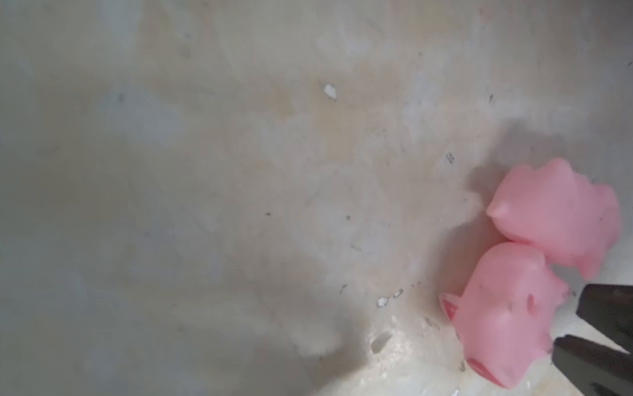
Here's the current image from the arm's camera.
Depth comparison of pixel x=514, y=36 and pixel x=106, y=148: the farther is pixel x=514, y=36.
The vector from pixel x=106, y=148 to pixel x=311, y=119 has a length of 5cm.
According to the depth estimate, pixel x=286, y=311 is 10cm from the camera.
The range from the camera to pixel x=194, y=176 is 9cm.
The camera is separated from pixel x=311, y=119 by 10cm.
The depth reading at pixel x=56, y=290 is 9cm.
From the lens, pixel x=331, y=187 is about 10cm away.
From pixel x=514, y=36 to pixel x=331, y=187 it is 8cm.
